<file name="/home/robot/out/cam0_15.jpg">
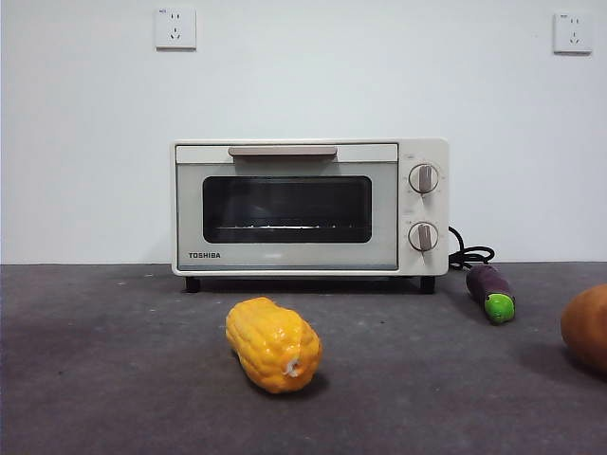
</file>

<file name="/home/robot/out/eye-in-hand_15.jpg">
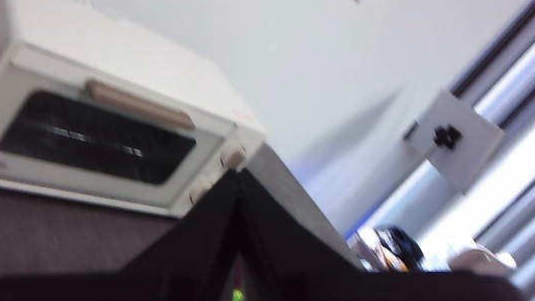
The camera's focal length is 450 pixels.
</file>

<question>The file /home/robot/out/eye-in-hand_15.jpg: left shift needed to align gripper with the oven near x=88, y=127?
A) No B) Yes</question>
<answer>B) Yes</answer>
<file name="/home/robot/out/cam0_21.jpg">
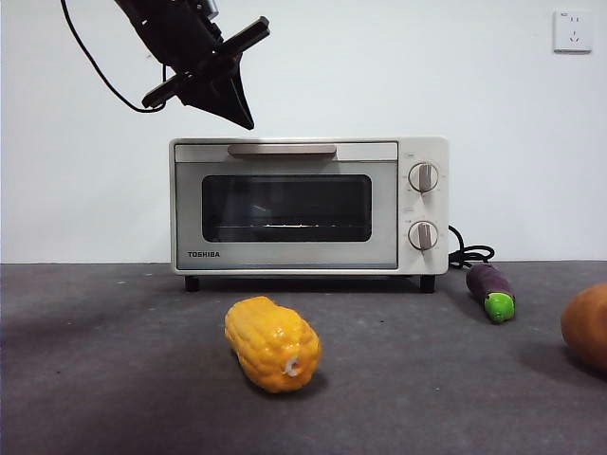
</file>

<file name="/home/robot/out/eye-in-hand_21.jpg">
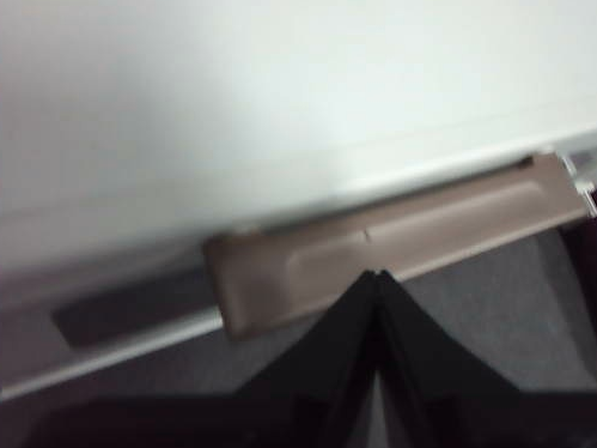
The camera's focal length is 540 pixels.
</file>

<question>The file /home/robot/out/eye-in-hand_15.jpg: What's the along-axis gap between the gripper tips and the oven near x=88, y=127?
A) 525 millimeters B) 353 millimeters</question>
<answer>B) 353 millimeters</answer>
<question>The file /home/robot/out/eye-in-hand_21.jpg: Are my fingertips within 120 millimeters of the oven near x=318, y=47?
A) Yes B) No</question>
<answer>A) Yes</answer>
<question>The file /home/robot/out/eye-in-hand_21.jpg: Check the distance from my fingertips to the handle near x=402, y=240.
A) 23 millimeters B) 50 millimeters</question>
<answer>B) 50 millimeters</answer>
